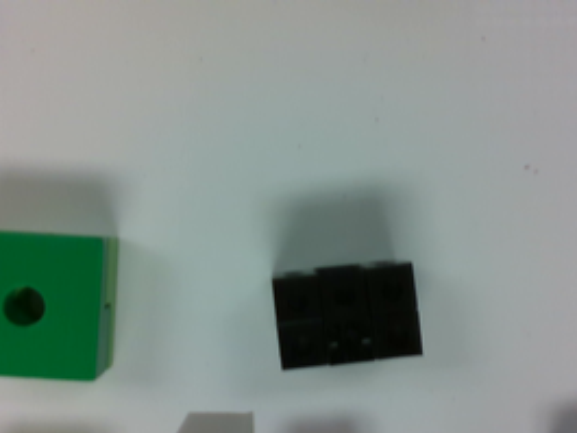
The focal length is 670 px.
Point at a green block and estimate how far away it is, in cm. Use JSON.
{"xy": [31, 294], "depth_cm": 29.5}
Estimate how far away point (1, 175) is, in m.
0.30
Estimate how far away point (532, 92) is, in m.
0.30
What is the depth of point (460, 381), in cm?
30.7
